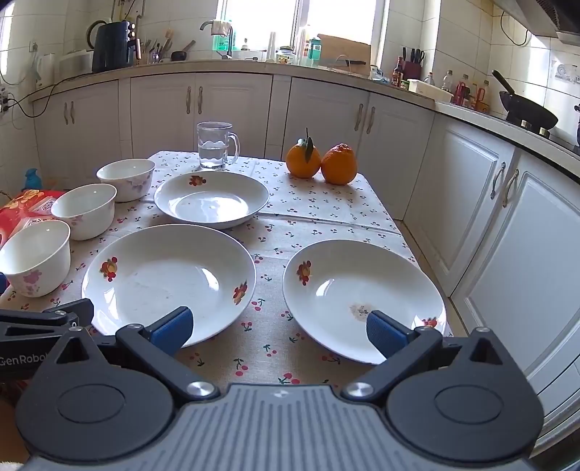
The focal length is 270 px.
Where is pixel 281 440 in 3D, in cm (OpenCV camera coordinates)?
(0.0, 3.6, 4.1)

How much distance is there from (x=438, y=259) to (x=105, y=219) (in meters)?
1.227

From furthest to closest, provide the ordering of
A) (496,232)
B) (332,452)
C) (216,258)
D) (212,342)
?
(496,232) > (216,258) > (212,342) > (332,452)

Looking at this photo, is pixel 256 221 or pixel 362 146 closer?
pixel 256 221

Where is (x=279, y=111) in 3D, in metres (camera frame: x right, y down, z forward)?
(-0.009, -0.649, 1.159)

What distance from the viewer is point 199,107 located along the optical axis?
114.0cm

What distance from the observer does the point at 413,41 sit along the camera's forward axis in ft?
3.977

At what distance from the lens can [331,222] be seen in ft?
1.421

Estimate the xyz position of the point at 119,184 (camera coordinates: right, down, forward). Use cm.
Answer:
(-25.7, -10.3, 36.3)

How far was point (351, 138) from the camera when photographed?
1223 mm

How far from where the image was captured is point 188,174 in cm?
44.7

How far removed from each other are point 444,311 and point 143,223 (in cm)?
41.1

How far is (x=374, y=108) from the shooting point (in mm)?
1119

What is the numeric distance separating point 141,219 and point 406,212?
142.7 centimetres

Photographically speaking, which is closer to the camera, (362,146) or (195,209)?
(195,209)

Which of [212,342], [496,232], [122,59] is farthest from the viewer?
[122,59]

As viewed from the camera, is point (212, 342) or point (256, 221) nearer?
point (212, 342)

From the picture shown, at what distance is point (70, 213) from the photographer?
1.037 feet

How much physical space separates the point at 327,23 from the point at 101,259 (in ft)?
6.145

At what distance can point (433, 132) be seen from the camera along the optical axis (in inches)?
44.43

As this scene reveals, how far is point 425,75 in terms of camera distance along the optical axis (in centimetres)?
121.8

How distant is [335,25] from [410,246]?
1484 mm

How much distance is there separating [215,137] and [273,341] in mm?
448
